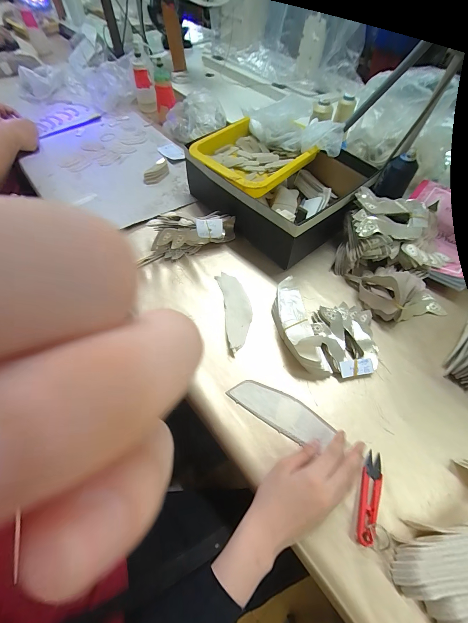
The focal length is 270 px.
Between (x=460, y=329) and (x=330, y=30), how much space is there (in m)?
0.853

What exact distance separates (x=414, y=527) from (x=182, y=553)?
30.4cm

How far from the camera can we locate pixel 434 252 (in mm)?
491

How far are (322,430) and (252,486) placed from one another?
0.393ft

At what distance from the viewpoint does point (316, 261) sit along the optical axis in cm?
54.7

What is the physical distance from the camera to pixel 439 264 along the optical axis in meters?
0.482

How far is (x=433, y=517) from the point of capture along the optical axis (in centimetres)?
33.0

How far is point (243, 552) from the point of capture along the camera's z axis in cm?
29.3

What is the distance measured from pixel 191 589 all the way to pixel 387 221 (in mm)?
616

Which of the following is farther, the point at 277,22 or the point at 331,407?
the point at 277,22

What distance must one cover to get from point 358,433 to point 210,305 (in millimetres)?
307

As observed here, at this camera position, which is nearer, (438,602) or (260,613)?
(438,602)

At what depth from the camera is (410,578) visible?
0.283 meters

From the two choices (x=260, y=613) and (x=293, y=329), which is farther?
(x=260, y=613)

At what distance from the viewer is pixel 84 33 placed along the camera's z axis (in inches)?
35.94

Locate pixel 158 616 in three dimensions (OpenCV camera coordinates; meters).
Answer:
(-0.088, 0.355, 0.315)

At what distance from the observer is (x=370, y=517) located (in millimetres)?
324

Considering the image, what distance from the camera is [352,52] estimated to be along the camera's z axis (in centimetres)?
86.6

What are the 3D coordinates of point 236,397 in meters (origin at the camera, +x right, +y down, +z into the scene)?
(0.004, 0.130, 0.409)

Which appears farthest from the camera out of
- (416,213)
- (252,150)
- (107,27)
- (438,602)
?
(107,27)

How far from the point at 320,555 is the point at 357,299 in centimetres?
37.4

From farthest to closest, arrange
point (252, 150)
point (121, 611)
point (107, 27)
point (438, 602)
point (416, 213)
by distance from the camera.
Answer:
point (107, 27)
point (252, 150)
point (416, 213)
point (121, 611)
point (438, 602)

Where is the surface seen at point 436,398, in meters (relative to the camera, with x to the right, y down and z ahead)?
(0.301, 0.129, 0.403)
